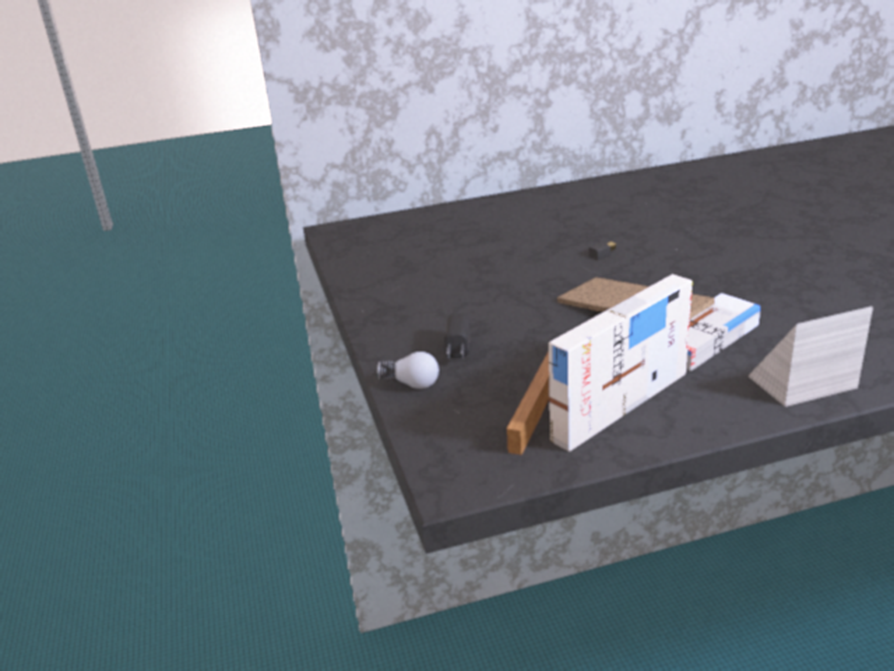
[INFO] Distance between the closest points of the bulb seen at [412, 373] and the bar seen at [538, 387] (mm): 89
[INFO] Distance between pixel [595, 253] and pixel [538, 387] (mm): 311
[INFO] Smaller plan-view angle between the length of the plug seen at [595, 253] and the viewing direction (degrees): 57
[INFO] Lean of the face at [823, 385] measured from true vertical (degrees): 0
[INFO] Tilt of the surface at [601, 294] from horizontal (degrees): 8
